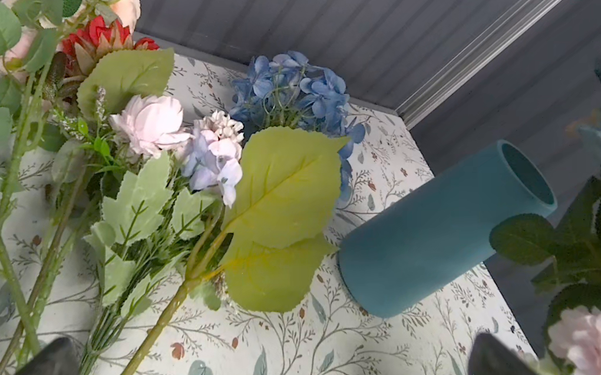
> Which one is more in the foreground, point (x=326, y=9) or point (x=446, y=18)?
point (x=326, y=9)
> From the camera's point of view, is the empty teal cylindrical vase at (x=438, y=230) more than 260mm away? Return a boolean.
true
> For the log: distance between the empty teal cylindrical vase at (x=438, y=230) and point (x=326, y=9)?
351mm
